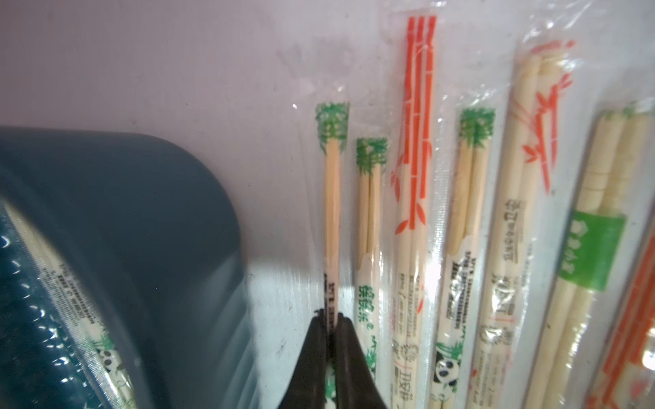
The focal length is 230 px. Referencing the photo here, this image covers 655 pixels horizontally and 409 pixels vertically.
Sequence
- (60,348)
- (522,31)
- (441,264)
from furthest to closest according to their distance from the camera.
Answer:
(60,348) > (441,264) > (522,31)

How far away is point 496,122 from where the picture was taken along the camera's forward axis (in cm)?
7.9

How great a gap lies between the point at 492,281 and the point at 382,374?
0.071m

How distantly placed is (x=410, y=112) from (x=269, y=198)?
0.065 meters

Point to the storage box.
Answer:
(160, 212)

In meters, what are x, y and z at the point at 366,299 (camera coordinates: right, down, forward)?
(0.018, 0.043, 0.106)

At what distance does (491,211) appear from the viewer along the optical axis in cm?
8.7

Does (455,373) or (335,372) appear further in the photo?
(455,373)

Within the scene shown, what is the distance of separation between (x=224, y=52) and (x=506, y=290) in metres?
0.143

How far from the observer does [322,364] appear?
6.9 centimetres

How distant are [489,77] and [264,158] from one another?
86 millimetres

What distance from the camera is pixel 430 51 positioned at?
0.077m

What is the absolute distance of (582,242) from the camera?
8.4cm

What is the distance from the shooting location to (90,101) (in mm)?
100

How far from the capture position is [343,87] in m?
0.084

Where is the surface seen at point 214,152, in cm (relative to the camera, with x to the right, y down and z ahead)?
(-4.9, -2.0, 9.9)

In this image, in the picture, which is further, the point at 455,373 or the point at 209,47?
the point at 455,373

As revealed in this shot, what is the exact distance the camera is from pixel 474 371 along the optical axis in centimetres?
10.7
